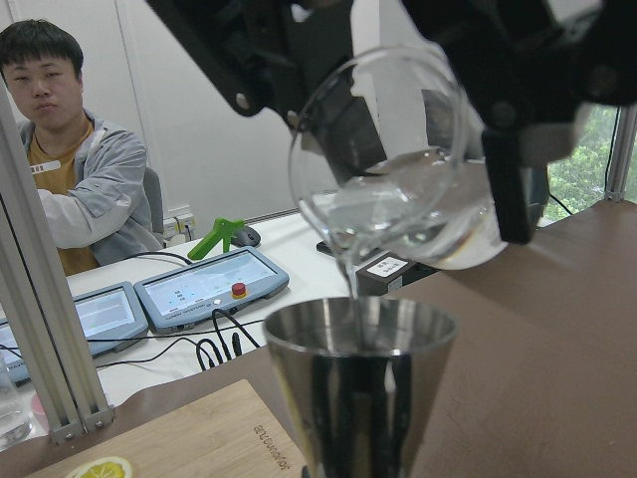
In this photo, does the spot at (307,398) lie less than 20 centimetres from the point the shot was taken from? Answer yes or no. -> Yes
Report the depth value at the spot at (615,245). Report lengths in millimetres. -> 909 millimetres
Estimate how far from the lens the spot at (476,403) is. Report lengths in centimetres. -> 55.8 centimetres
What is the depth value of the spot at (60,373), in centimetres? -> 51.1 centimetres
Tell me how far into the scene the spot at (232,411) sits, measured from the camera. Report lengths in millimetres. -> 552 millimetres
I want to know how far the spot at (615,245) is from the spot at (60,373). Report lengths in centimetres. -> 96.7 centimetres
